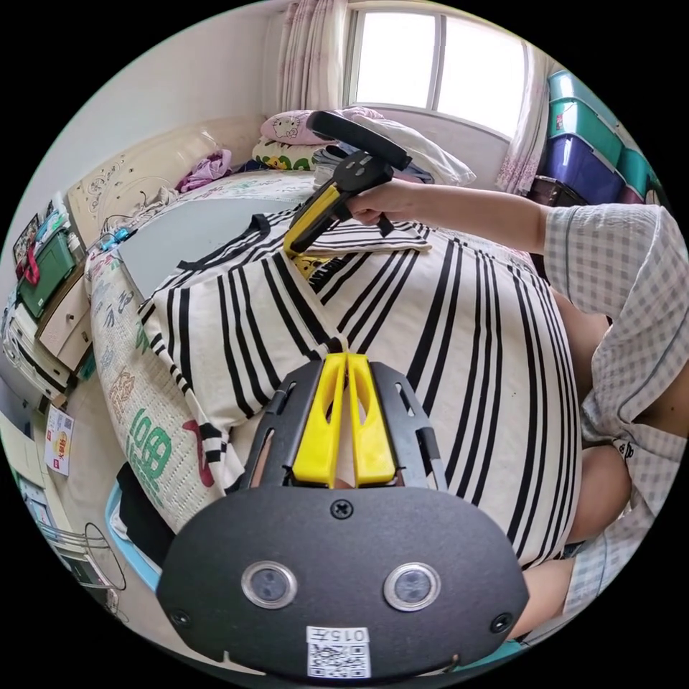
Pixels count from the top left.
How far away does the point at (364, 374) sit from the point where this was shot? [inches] 4.2 in
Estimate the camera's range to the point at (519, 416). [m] 0.171 m
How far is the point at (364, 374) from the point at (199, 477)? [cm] 19.8 cm
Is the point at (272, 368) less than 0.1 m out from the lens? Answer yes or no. no
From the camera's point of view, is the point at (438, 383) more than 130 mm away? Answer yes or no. yes
